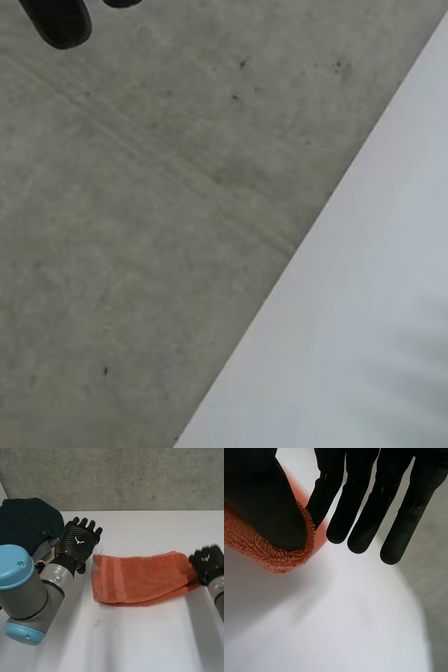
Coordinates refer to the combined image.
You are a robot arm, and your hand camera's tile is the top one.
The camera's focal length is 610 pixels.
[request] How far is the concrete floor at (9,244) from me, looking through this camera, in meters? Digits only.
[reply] 0.616
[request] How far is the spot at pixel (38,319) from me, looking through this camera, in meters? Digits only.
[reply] 0.620
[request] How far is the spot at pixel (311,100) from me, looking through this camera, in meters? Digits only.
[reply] 0.695
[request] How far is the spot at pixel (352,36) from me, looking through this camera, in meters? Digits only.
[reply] 0.711
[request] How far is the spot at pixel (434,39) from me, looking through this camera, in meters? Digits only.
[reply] 0.711
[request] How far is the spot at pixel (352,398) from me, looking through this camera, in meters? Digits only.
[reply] 0.392
